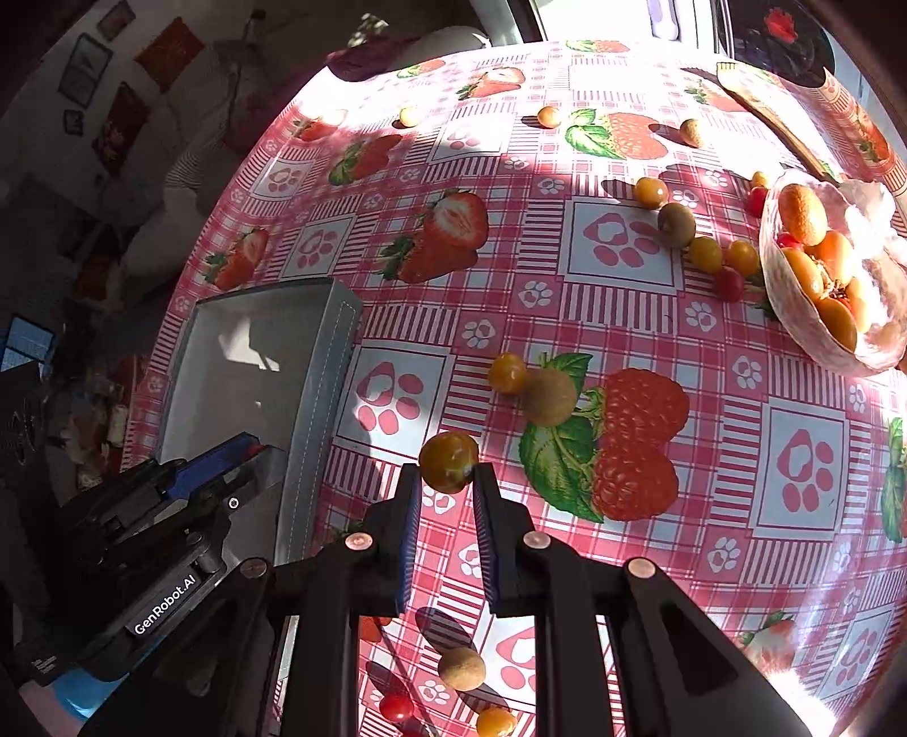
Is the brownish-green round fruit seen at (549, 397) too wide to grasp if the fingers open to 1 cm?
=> Yes
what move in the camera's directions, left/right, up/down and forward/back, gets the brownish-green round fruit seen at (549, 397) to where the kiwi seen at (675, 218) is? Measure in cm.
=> right by 8.3, then up by 10.0, then back by 0.4
